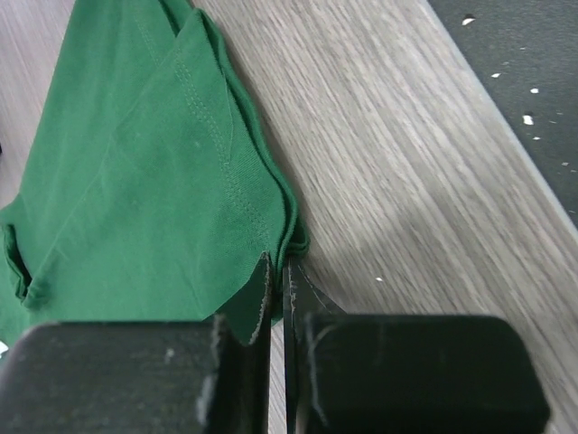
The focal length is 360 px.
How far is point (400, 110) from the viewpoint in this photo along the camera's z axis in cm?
11.4

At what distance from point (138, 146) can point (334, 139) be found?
0.119 m

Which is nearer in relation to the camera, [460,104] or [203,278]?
[460,104]

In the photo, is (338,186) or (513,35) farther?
(338,186)

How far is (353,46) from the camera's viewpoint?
12.1 cm

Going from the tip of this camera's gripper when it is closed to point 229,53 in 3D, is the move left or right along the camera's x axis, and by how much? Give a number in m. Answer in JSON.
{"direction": "left", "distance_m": 0.023}

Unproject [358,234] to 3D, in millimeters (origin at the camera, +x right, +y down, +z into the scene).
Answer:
(25, 6, 132)

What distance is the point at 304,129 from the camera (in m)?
0.139

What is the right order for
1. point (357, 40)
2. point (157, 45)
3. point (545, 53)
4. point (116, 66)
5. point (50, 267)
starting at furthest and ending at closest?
1. point (50, 267)
2. point (116, 66)
3. point (157, 45)
4. point (357, 40)
5. point (545, 53)

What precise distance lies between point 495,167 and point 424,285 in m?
0.044

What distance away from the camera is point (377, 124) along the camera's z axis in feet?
0.394

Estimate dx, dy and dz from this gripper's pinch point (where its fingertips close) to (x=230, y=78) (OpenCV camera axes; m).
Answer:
(-0.022, -0.078, 0.002)

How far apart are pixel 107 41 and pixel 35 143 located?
0.153 metres

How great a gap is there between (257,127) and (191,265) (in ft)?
0.289

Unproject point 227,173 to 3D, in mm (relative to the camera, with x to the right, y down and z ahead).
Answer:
(-29, -21, 162)

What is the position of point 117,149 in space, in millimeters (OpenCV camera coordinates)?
(-101, -41, 207)

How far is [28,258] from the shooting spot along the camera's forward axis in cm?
37.1

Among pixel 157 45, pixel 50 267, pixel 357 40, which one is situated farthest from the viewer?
pixel 50 267

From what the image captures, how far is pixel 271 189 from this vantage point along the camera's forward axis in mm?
147

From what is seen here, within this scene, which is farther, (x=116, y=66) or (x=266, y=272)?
(x=116, y=66)

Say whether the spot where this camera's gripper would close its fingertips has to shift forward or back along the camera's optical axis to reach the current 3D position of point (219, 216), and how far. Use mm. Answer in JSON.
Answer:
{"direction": "forward", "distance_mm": 21}

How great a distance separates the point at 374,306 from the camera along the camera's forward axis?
133 mm

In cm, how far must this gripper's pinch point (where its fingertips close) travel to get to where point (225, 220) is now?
3.8

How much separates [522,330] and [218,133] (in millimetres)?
137

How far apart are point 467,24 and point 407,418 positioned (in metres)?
0.114

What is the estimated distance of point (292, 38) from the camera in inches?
5.35

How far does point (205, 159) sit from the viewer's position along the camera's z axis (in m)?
0.170
